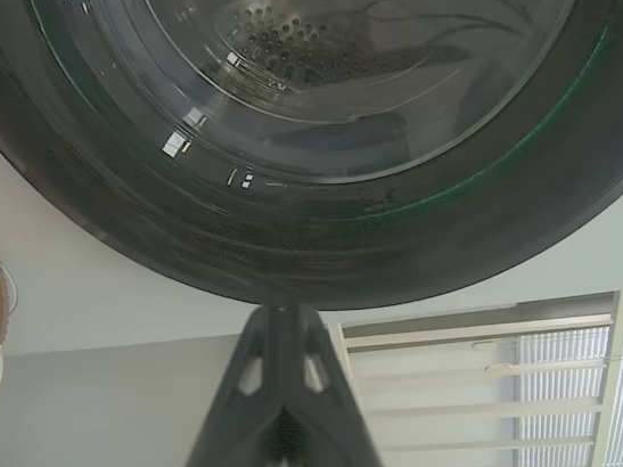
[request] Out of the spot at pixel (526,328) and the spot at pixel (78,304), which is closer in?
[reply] That's the spot at pixel (78,304).
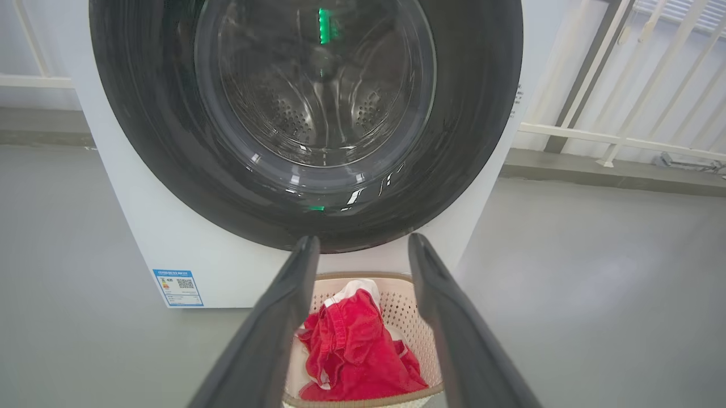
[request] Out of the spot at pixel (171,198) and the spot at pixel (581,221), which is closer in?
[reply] That's the spot at pixel (171,198).
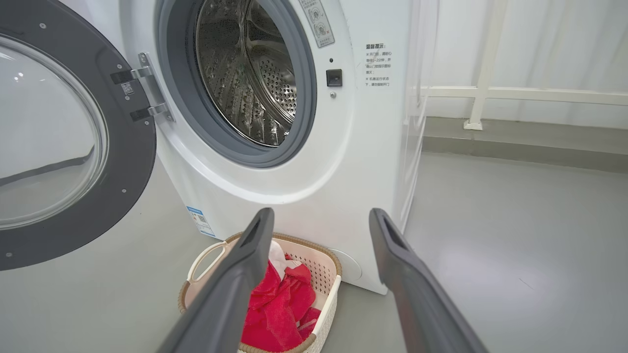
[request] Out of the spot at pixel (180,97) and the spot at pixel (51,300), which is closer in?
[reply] That's the spot at pixel (180,97).
